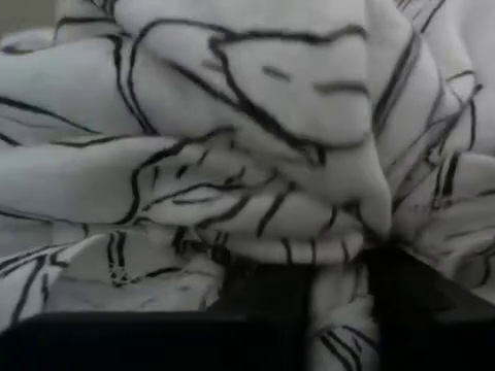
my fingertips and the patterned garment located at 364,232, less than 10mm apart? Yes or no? no
